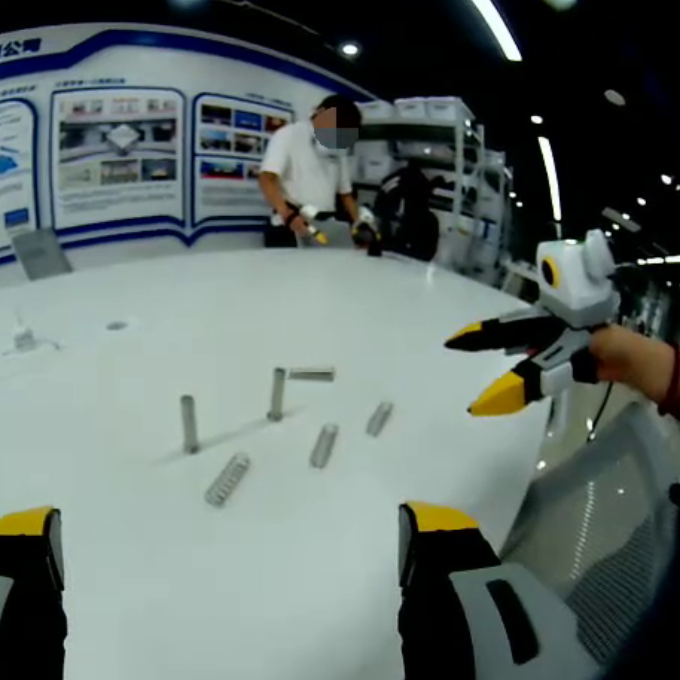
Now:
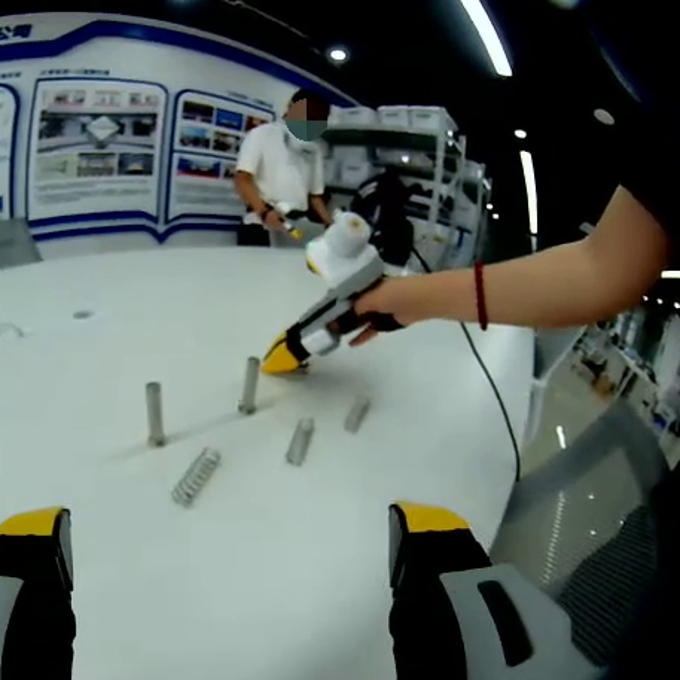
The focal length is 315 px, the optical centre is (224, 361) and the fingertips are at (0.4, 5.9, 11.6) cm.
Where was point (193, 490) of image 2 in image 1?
[224, 493]
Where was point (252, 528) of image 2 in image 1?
[277, 528]
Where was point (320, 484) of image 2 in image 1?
[344, 486]
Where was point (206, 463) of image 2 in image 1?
[236, 468]
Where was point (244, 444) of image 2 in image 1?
[272, 449]
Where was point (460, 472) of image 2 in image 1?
[474, 471]
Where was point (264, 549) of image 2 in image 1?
[288, 547]
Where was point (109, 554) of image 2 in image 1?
[144, 553]
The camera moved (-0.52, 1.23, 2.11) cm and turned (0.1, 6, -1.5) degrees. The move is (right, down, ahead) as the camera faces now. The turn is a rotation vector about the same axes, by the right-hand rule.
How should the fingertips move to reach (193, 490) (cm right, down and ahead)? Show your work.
In image 1: (224, 493)
Lens distortion: small
Corrected for the turn = (224, 493) rotated by (-0.1, -6, 1.5) degrees = (187, 494)
Parallax in x = 187 - 193 = -6 px, too small to triangulate
Depth by eye: about 21.4 cm
Right of the camera: about -2.3 cm
Down from the camera: about 9.3 cm
Offset = (right, down, depth) - fingertips = (-2.3, 9.3, 21.4) - (0.4, 5.9, 11.6) = (-2.7, 3.4, 9.8) cm
Between the fingers? no
